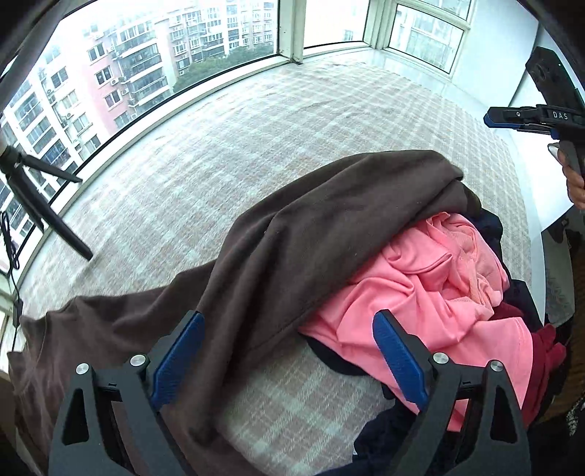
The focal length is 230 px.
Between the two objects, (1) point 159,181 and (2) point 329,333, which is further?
(1) point 159,181

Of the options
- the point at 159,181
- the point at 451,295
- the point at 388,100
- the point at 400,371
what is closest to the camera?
the point at 400,371

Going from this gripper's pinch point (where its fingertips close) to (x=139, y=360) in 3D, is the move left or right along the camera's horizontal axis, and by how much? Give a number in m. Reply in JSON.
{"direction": "left", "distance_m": 0.055}

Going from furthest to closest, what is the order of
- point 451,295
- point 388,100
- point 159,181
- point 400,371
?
point 388,100 > point 159,181 > point 451,295 > point 400,371

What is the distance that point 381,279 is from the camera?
14.3 cm

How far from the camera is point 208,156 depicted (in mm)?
267

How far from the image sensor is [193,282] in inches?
7.23

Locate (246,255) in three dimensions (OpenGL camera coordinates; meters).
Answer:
(-0.032, -0.006, -0.169)

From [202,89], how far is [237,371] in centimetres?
48.0

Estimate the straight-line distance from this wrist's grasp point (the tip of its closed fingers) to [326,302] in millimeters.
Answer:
38

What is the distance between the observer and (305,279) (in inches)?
6.11

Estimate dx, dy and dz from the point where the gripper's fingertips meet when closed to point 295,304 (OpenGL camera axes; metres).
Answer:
(0.004, -0.005, -0.022)

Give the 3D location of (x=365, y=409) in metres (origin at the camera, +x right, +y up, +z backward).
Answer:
(0.064, -0.137, -0.146)

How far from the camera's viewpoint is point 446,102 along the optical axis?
43.3 cm

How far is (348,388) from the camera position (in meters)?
0.157

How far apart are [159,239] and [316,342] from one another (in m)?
0.187

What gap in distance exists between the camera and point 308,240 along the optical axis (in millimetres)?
165

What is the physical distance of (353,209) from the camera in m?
0.171

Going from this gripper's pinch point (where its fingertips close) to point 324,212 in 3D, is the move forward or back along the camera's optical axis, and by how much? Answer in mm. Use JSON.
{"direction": "forward", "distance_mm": 40}

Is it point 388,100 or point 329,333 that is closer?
point 329,333

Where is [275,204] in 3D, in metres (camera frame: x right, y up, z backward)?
(-0.013, 0.037, -0.190)

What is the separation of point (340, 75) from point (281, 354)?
1.890 ft

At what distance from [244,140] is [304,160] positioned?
0.298 feet

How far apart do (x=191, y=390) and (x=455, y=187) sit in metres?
0.299

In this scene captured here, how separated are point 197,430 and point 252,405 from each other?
0.052 m

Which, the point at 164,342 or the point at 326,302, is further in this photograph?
the point at 326,302

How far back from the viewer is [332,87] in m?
0.379
